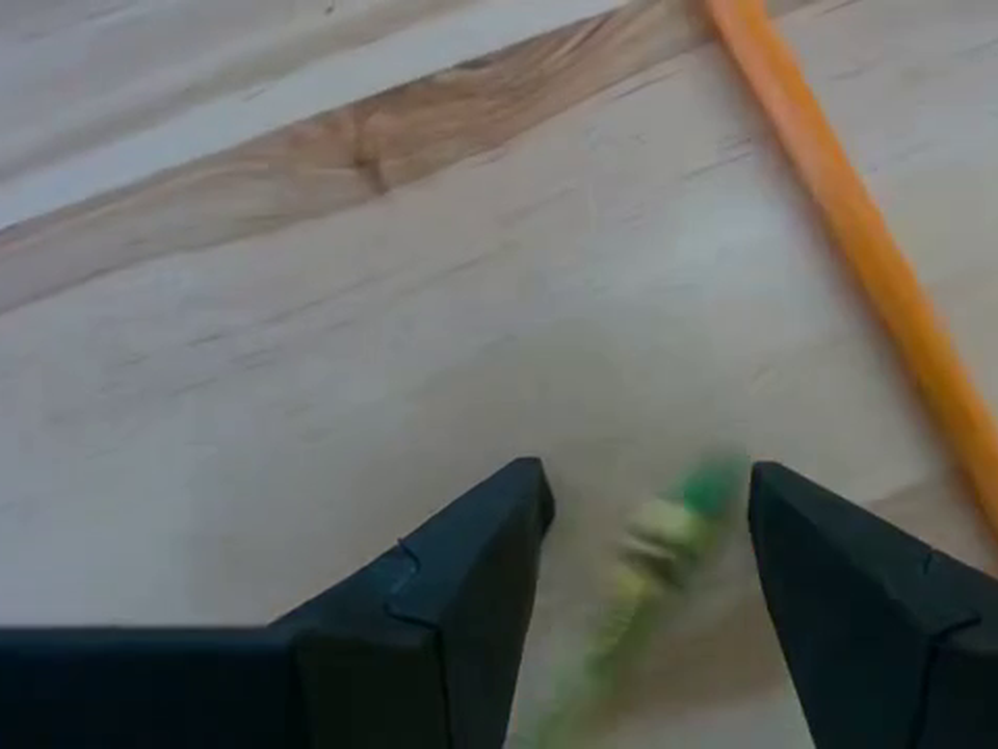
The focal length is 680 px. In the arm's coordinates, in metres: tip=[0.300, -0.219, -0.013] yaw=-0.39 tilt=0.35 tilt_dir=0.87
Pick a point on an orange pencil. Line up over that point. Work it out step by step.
Orange pencil: pixel (961, 412)
Spot straight below the gripper: (651, 497)
Offset right in the picture ≈ 0.041 m
Offset up in the picture ≈ 0.015 m
Picture right, in the arm's axes = (cos(yaw), sin(yaw)) = (cos(-0.39), sin(-0.39)) = (0.925, -0.380)
Picture up, in the arm's axes = (-sin(yaw), cos(yaw)) = (0.380, 0.925)
Move = offset right * picture right + offset up * picture up = 0.041 * (0.925, -0.380) + 0.015 * (0.380, 0.925) = (0.044, -0.002) m
Goal = tip + move = (0.300, -0.219) + (0.044, -0.002) = (0.344, -0.221) m
Distance to move = sqrt(0.044^2 + (-0.002)^2) = 0.044 m
Lined up before the move (within 0.02 m)? 0.044 >= 0.02, so no
